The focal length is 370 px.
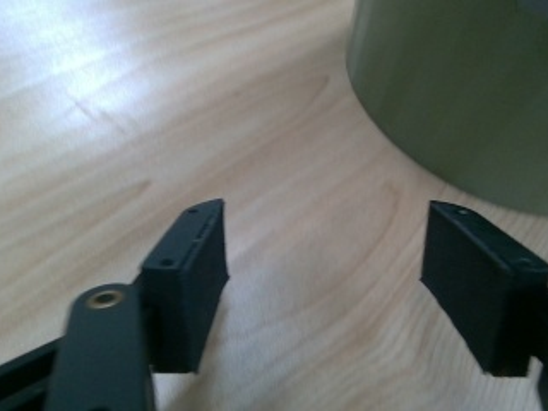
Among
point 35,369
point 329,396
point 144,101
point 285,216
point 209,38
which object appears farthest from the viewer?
point 209,38

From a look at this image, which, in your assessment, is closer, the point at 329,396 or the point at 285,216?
the point at 329,396

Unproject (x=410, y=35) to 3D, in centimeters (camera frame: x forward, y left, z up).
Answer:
(12.9, -4.8, 6.1)

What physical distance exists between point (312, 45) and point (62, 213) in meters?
0.14

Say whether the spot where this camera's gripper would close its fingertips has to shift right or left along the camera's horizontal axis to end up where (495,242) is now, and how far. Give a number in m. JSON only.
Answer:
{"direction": "right", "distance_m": 0.031}

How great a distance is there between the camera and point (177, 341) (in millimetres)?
72

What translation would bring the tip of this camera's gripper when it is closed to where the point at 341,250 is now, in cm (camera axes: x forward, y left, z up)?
(1.9, -0.9, -0.9)

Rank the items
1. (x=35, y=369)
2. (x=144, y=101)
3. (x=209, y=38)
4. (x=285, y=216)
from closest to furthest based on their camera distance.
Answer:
(x=35, y=369) → (x=285, y=216) → (x=144, y=101) → (x=209, y=38)

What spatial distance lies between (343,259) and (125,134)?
0.317 ft

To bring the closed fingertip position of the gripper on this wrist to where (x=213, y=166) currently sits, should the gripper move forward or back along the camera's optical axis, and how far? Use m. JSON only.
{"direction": "forward", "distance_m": 0.032}

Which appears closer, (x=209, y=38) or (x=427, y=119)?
(x=427, y=119)

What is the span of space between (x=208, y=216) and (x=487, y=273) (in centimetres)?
6.2

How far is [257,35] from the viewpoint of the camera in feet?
0.62

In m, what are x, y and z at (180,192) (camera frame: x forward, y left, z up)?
(0.137, 0.034, 0.005)

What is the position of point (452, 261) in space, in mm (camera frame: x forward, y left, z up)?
(85, -42, -13)

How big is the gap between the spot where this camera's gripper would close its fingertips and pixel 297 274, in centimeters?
2.2

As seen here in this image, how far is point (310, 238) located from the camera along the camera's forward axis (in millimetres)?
133

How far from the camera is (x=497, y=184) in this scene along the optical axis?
0.459ft

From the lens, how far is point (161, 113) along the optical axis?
15.6cm

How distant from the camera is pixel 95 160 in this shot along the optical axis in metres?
0.14

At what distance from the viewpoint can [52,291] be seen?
0.12 m

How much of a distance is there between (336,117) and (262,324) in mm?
97

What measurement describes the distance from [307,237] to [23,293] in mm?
90

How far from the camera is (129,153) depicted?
14.4 centimetres

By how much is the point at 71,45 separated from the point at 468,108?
0.558 ft

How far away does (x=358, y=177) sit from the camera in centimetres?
14.9

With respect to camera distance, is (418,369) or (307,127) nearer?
(418,369)
